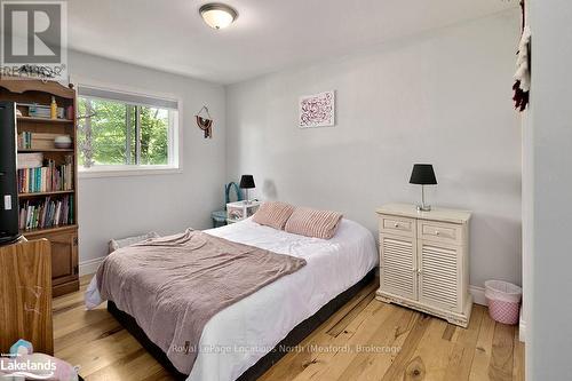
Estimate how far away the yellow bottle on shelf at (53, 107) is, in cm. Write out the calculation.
Edges: (53, 96), (53, 119)
Physical span: about 22.2 cm
Span in pixels = 119 - 96 = 23 px
Focal length: about 290 px
Depth = focal length * physical span / span in pixels = 290 * 22.2 / 23 = 279.9 cm
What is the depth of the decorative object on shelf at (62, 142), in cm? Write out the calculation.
Edges: (53, 141), (72, 141)
Physical span: about 18.3 cm
Span in pixels = 72 - 53 = 19 px
Depth = focal length * physical span / span in pixels = 290 * 18.3 / 19 = 279.3 cm
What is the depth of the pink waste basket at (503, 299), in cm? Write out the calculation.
Edges: (503, 280), (503, 324)
Physical span: about 34.2 cm
Span in pixels = 324 - 280 = 44 px
Depth = focal length * physical span / span in pixels = 290 * 34.2 / 44 = 225.4 cm
